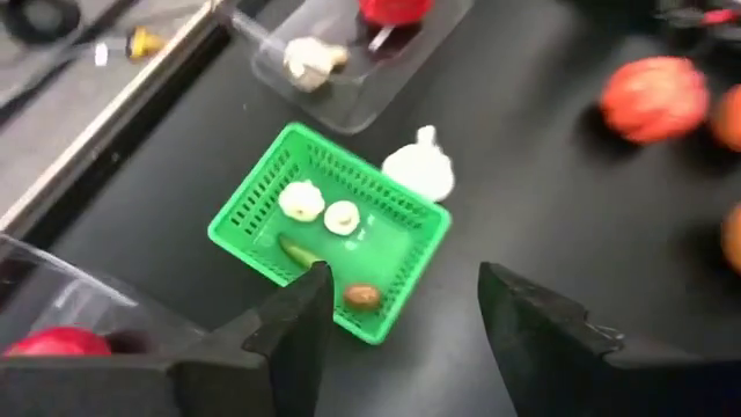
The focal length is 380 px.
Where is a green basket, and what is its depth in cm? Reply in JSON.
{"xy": [331, 232], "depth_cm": 33.8}
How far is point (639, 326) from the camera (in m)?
0.325
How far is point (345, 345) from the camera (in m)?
0.315
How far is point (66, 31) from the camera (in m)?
1.399
